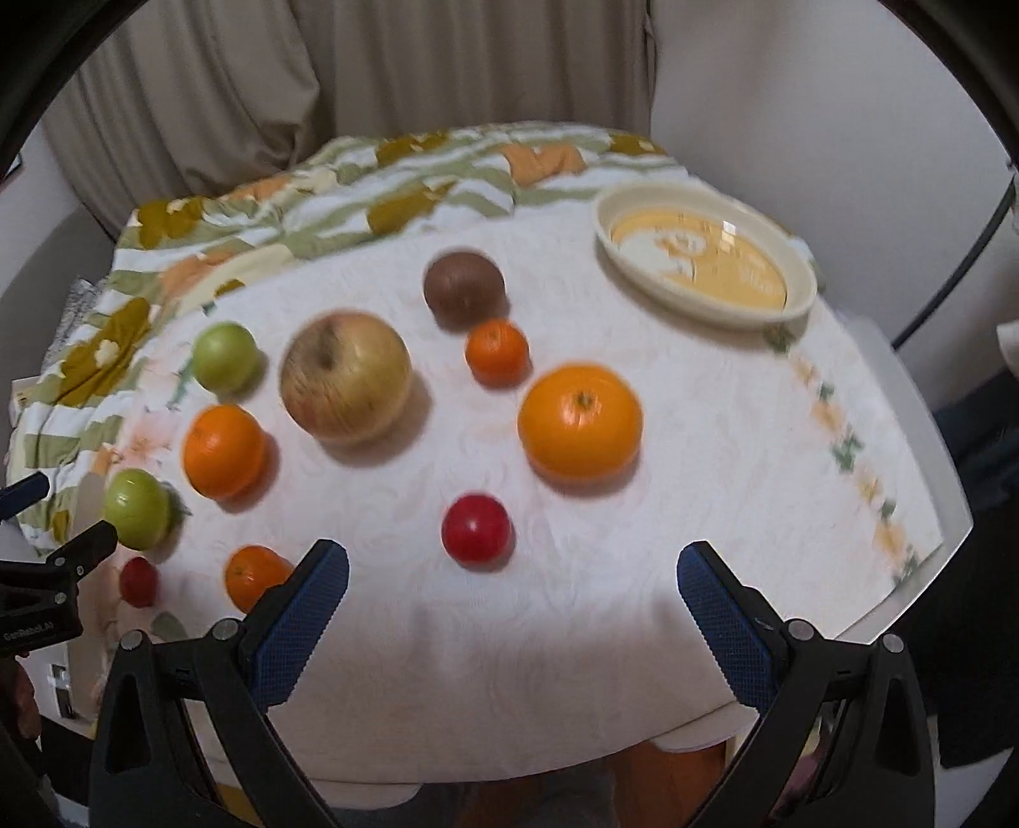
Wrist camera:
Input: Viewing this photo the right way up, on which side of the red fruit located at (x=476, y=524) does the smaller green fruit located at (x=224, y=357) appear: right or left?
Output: left
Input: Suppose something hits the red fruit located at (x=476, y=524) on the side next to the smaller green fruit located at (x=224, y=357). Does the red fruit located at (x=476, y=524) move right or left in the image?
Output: right
